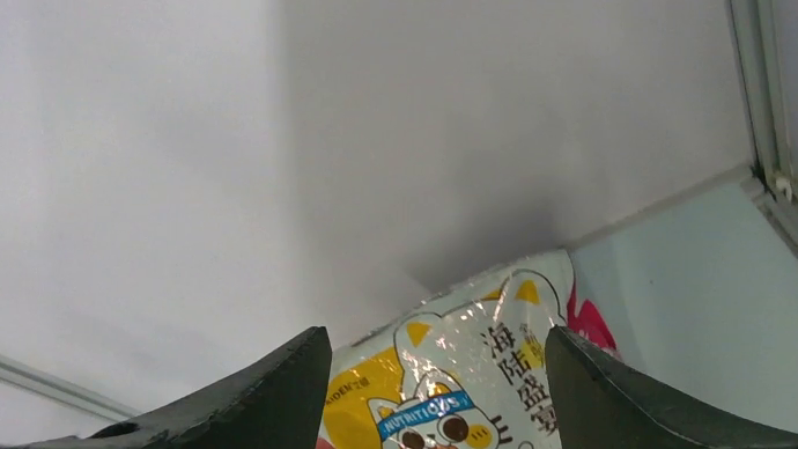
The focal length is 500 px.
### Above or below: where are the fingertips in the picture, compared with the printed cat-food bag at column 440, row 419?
above

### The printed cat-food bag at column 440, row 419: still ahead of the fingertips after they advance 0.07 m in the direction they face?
yes

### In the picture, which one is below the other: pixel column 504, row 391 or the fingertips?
pixel column 504, row 391

